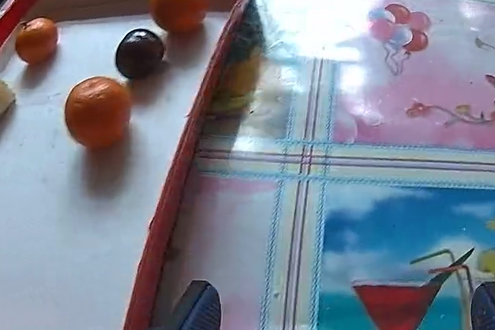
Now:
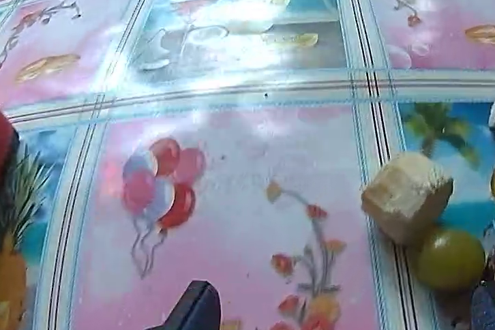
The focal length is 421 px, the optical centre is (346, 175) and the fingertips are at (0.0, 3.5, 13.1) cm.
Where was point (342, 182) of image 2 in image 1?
out of view
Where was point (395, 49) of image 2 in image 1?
out of view
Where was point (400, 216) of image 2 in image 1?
out of view
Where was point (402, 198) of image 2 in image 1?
out of view
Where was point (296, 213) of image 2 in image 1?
out of view
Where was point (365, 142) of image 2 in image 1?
out of view
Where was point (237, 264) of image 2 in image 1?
[463, 76]
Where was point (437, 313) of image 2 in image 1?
out of view
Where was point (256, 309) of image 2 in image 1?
[479, 101]
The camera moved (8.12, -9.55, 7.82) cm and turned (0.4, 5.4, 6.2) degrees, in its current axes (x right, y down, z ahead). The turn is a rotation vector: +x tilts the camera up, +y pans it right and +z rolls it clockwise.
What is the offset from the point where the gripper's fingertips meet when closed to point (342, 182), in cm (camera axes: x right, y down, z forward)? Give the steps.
Same point in image 1: out of view, so can't triangulate
Depth ~ 17.9 cm
Right of the camera = (x - centre x) * depth / focal length = (342 - 346) * 17.9 / 421 = -0.2 cm
Down from the camera = (y - centre y) * depth / focal length = (182 - 175) * 17.9 / 421 = 0.3 cm
Offset = (right, down, depth) - fingertips = (-0.2, 0.3, 17.9) - (0.0, 3.5, 13.1) = (-0.2, -3.2, 4.8) cm
Is that point where the fingertips would close? no
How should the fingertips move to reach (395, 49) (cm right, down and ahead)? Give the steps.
Same point in image 1: out of view, so can't triangulate
Depth ~ 22.6 cm
Right of the camera ~ 2.7 cm
Down from the camera ~ -7.0 cm
Offset = (right, down, depth) - fingertips = (2.7, -7.0, 22.6) - (0.0, 3.5, 13.1) = (2.7, -10.5, 9.5) cm
Is that point where the fingertips would close? no
